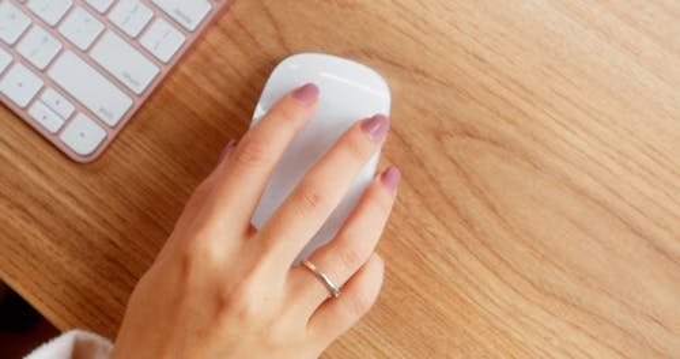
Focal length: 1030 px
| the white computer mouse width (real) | 2.4in |
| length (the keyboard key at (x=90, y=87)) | 1.6in |
